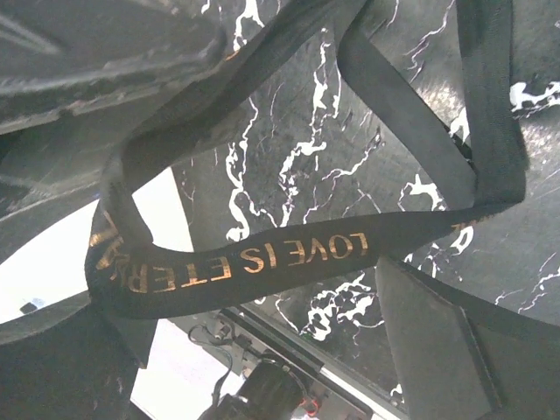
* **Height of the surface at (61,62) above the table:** 0.175 m
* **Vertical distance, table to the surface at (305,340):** 0.000 m
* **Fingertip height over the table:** 0.129 m
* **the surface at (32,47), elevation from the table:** 0.176 m
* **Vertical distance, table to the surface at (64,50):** 0.172 m
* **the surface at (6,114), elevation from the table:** 0.187 m
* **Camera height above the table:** 0.224 m
